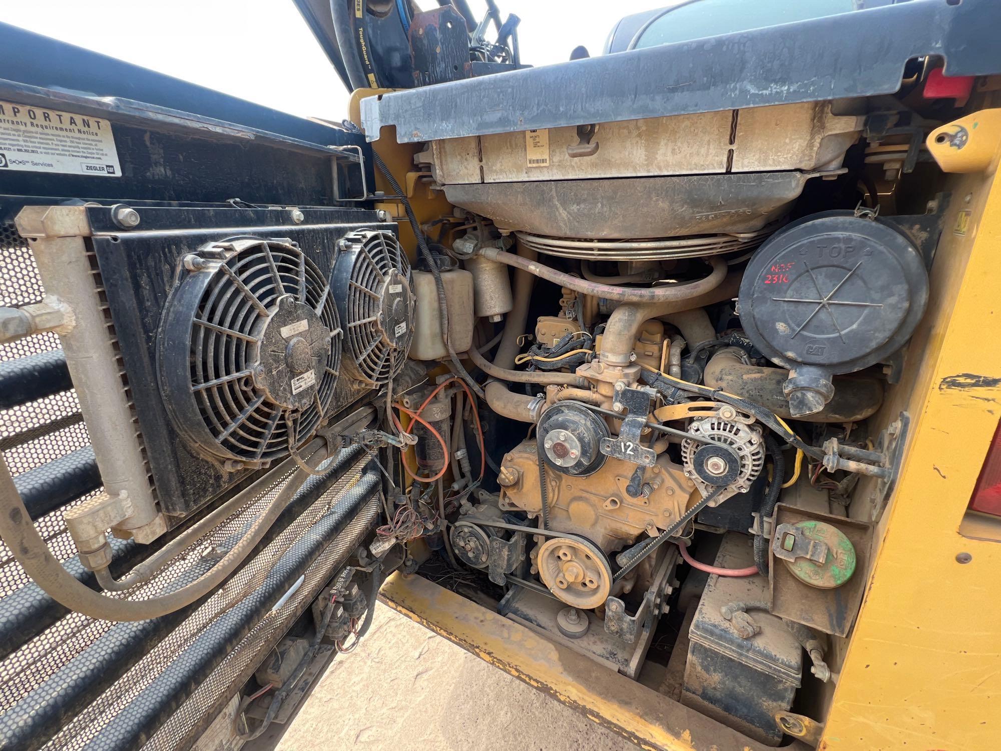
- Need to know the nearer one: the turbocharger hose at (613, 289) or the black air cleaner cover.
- The black air cleaner cover.
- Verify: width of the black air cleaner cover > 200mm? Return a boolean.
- True
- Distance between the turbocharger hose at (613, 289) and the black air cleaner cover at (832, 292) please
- 351mm.
